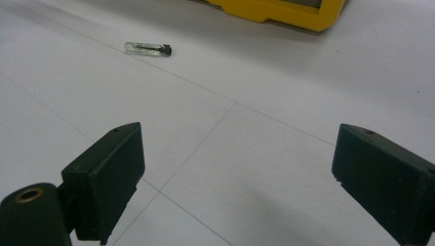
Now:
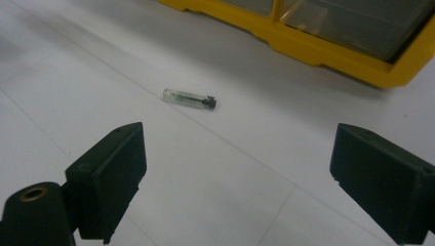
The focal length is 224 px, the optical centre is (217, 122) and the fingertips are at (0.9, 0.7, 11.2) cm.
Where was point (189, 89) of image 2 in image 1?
[147, 40]
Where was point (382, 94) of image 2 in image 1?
[318, 38]
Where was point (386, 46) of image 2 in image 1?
out of view
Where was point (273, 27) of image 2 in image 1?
out of view
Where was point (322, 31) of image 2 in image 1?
out of view
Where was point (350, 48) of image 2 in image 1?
[286, 1]
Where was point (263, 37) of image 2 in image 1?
[217, 3]
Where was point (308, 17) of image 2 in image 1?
out of view
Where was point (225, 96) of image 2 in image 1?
[181, 47]
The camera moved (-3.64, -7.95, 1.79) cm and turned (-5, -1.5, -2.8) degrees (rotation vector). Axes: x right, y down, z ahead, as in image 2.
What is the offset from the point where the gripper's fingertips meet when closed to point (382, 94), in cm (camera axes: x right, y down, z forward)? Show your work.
Same point in image 1: (318, 38)
Lens distortion: small
With the camera's turn undone = (318, 38) rotated by (5, 1.5, 2.8) degrees = (334, 19)
Disparity in y = 19 - 94 = -75 px
Pixels from centre = 19 - 122 = -103 px
Depth = (focal length * move down - pixels from centre * move ahead) / disparity = (224 * (-7.95) - (-103) * 1.79) / (-75) = (-1780.8 - (-184.37)) / (-75) = -1596.43 / (-75) = 21.3 cm
Right of the camera ~ 15.9 cm
Down from the camera ~ -2.7 cm
Offset = (right, down, depth) - fingertips = (15.9, -2.7, 21.3) - (0.9, 0.7, 11.2) = (15.0, -3.4, 10.1) cm
Between the fingers? no
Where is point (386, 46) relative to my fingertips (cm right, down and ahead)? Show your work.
Same point in image 1: out of view, so can't triangulate
Depth by eye ~ 19.2 cm
Right of the camera ~ 14.7 cm
Down from the camera ~ -6.6 cm
Offset = (right, down, depth) - fingertips = (14.7, -6.6, 19.2) - (0.9, 0.7, 11.2) = (13.8, -7.3, 8.0) cm
Between the fingers? no
